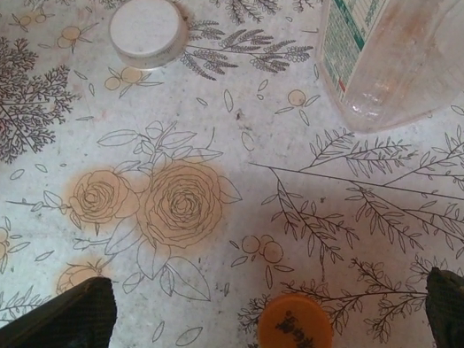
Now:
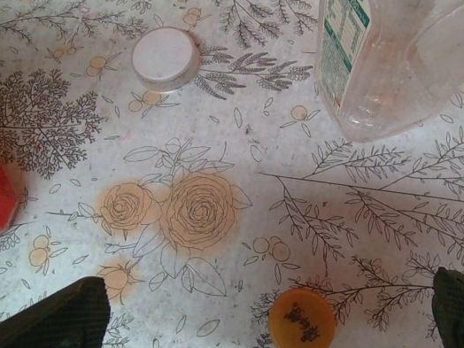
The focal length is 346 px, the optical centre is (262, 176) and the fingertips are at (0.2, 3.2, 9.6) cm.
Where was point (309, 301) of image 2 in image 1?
[304, 309]
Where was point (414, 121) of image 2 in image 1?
[423, 112]
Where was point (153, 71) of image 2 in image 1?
[133, 44]
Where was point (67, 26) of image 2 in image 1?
out of view
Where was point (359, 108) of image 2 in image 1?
[365, 94]
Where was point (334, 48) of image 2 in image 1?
[343, 22]
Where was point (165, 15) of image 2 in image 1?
out of view
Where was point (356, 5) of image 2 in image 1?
out of view
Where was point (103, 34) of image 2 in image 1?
[77, 1]
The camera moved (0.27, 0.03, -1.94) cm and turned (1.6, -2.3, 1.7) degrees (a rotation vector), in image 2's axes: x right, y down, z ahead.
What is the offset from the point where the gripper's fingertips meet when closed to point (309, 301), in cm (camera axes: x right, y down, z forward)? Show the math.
Match in image 1: (304, 309)
Lens distortion: small
Without the rotation = (304, 309) rotated by (-1.6, 2.3, -1.7) degrees = (323, 320)
Shift in y = 320 - 301 = 19 px
Pixels from centre = 320 - 176 = 144 px
Depth = (focal length * move down - pixels from centre * move ahead) / shift = (346 * 0.03 - 144 * (-1.94)) / 19 = (10.38 - (-279.36)) / 19 = 289.74 / 19 = 15.2 cm
Right of the camera = (x - centre x) * depth / focal length = (309 - 262) * 15.2 / 346 = 2.1 cm
Down from the camera = (y - centre y) * depth / focal length = (301 - 176) * 15.2 / 346 = 5.5 cm
Offset = (right, down, depth) - fingertips = (2.1, 5.5, 15.2) - (0.2, 3.2, 9.6) = (1.9, 2.3, 5.6) cm
Between the fingers? no
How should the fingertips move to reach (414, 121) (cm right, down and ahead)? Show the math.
Match in image 1: (423, 112)
Lens distortion: small
Without the rotation = (423, 112) rotated by (-1.6, 2.3, -1.7) degrees = (437, 116)
Shift in x = 437 - 414 = 23 px
Pixels from centre = 437 - 262 = 175 px
Depth = (focal length * move right - pixels from centre * move ahead) / shift = (346 * 0.27 - 175 * (-1.94)) / 23 = (93.42 - (-339.5)) / 23 = 432.92 / 23 = 18.8 cm
Right of the camera = (x - centre x) * depth / focal length = (414 - 262) * 18.8 / 346 = 8.3 cm
Down from the camera = (y - centre y) * depth / focal length = (121 - 176) * 18.8 / 346 = -3.0 cm
Offset = (right, down, depth) - fingertips = (8.3, -3.0, 18.8) - (0.2, 3.2, 9.6) = (8.1, -6.2, 9.2) cm
Between the fingers? no
